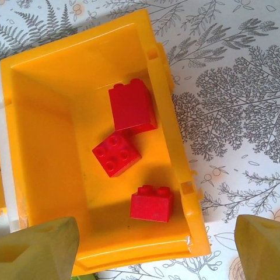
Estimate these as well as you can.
> What's the straight-line gap from fingertip to the orange-yellow container at pixel <53, 117>?
15.5 cm
